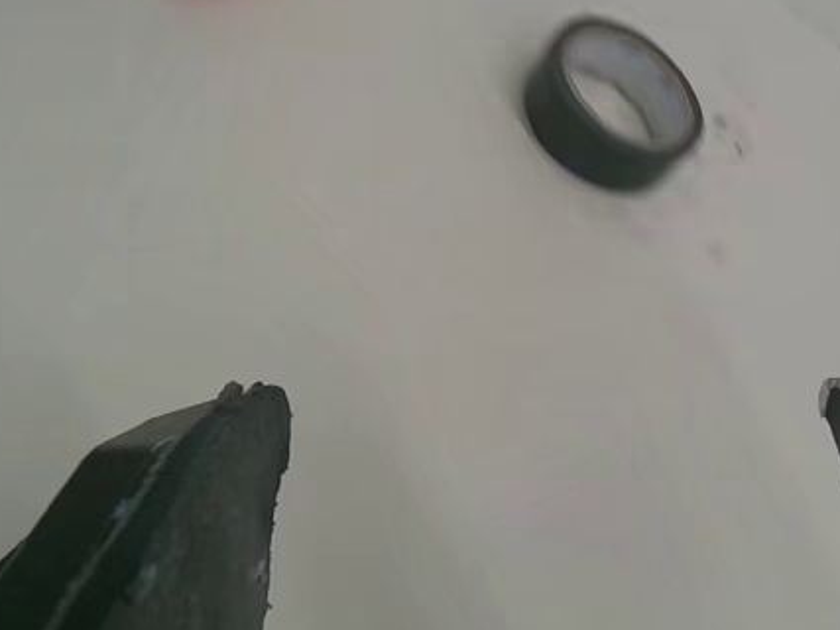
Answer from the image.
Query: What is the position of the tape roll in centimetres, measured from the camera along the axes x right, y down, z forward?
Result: (3.1, -5.8, 21.9)
